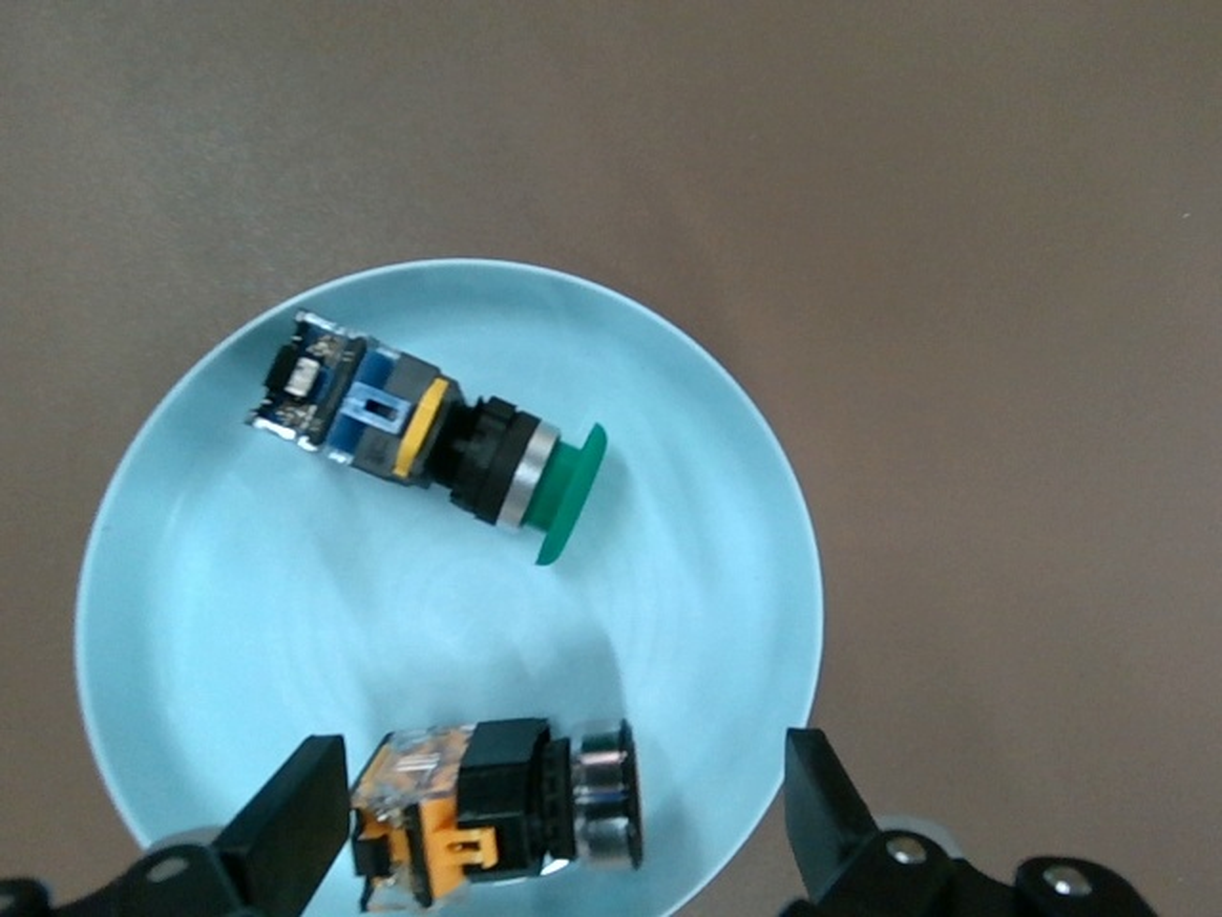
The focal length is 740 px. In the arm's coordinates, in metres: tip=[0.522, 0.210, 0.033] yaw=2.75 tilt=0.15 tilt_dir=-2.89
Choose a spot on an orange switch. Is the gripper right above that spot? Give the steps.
Orange switch: pixel (499, 803)
Going straight down, the gripper lands at: (562, 689)
Offset right in the image ≈ -0.017 m
Offset up in the image ≈ -0.017 m
Image right, in the arm's axes = (cos(yaw), sin(yaw)) = (cos(2.75), sin(2.75)) = (-0.924, 0.382)
Image up, in the arm's axes = (-sin(yaw), cos(yaw)) = (-0.382, -0.924)
Move = offset right * image right + offset up * image up = -0.017 * (-0.924, 0.382) + (-0.017) * (-0.382, -0.924) = (0.022, 0.009) m
New position = tip + move = (0.522, 0.210) + (0.022, 0.009) = (0.544, 0.219) m
Length of the move = sqrt(0.022^2 + 0.009^2) = 0.024 m
Lined up (within 0.02 m)? 0.024 >= 0.02, so no
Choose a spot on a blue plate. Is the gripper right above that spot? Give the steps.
Blue plate: pixel (212, 631)
Going straight down, the gripper lands at: (562, 689)
Offset right in the image ≈ -0.093 m
Offset up in the image ≈ 0.020 m
Image right, in the arm's axes = (cos(yaw), sin(yaw)) = (cos(2.75), sin(2.75)) = (-0.924, 0.382)
Image up, in the arm's axes = (-sin(yaw), cos(yaw)) = (-0.382, -0.924)
Move = offset right * image right + offset up * image up = -0.093 * (-0.924, 0.382) + 0.020 * (-0.382, -0.924) = (0.078, -0.054) m
New position = tip + move = (0.522, 0.210) + (0.078, -0.054) = (0.600, 0.156) m
Length of the move = sqrt(0.078^2 + (-0.054)^2) = 0.095 m
Lined up (within 0.02 m)? 0.095 >= 0.02, so no
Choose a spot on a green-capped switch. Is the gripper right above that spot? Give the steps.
Green-capped switch: pixel (430, 440)
Going straight down, the gripper lands at: (562, 689)
Offset right in the image ≈ -0.030 m
Offset up in the image ≈ 0.069 m
Image right, in the arm's axes = (cos(yaw), sin(yaw)) = (cos(2.75), sin(2.75)) = (-0.924, 0.382)
Image up, in the arm's axes = (-sin(yaw), cos(yaw)) = (-0.382, -0.924)
Move = offset right * image right + offset up * image up = -0.030 * (-0.924, 0.382) + 0.069 * (-0.382, -0.924) = (0.001, -0.075) m
New position = tip + move = (0.522, 0.210) + (0.001, -0.075) = (0.523, 0.135) m
Length of the move = sqrt(0.001^2 + (-0.075)^2) = 0.075 m
Lined up (within 0.02 m)? 0.075 >= 0.02, so no
